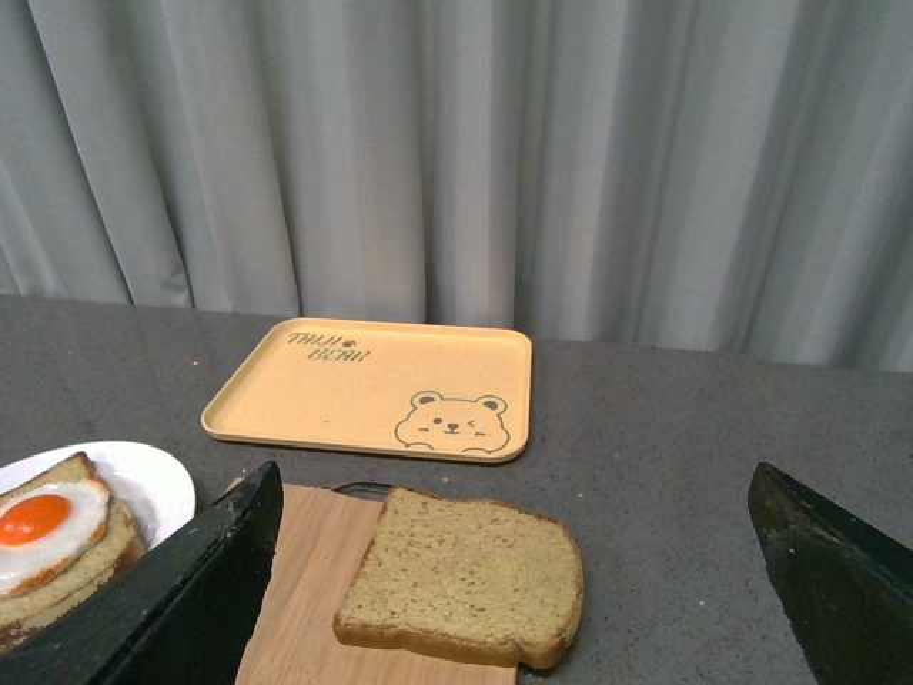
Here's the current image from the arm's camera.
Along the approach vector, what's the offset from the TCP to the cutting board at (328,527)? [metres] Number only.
0.212
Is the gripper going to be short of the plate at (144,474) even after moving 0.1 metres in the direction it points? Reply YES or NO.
YES
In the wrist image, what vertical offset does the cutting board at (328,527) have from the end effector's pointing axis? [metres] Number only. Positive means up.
-0.244
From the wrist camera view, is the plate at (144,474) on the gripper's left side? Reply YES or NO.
YES
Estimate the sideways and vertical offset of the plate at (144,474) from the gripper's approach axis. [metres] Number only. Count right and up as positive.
[-0.260, -0.244]
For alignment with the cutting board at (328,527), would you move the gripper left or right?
left
